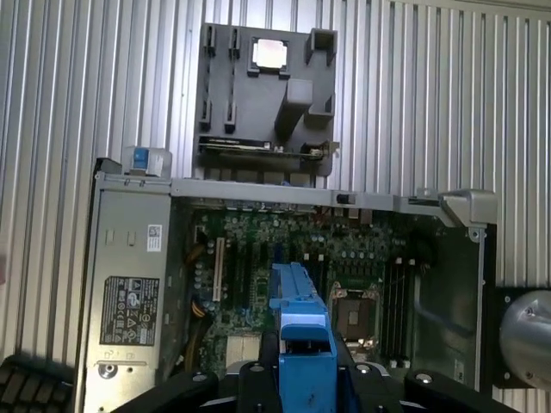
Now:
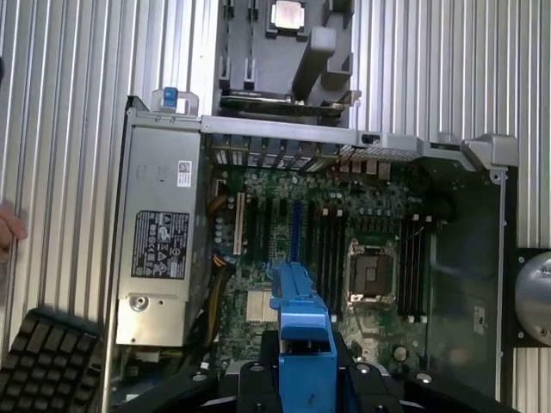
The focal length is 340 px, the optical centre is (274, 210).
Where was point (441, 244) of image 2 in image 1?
[424, 287]
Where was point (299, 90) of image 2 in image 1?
[280, 131]
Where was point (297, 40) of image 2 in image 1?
[279, 79]
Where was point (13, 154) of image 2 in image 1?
out of view
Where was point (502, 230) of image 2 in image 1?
[480, 286]
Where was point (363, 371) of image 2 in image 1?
on the gripper
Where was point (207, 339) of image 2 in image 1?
hidden
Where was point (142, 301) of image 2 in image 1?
[111, 369]
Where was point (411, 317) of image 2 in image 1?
[393, 362]
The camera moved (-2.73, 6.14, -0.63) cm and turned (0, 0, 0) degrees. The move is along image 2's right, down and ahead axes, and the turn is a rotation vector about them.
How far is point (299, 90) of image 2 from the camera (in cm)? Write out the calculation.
Same point in image 1: (280, 131)
Lens distortion: small
Without the rotation = (280, 131) rotated by (0, 0, 0) degrees = (280, 131)
Disparity in y = 131 − 90 = 41 px
Pixels from centre = 131 − 210 = -79 px
Depth = (focal length × move down − pixels from centre × move ahead) / disparity = (340 × 6.14 − (-79) × (-0.63)) / 41 = (2087.6 − 49.77) / 41 = 2037.83 / 41 = 49.7 cm
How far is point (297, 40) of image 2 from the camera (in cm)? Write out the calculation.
Same point in image 1: (279, 79)
Lens distortion: small
Without the rotation = (279, 79) rotated by (0, 0, 0) degrees = (279, 79)
Disparity in y = 79 − 40 = 39 px
Pixels from centre = 79 − 210 = -131 px
Depth = (focal length × move down − pixels from centre × move ahead) / disparity = (340 × 6.14 − (-131) × (-0.63)) / 39 = (2087.6 − 82.53) / 39 = 2005.07 / 39 = 51.4 cm
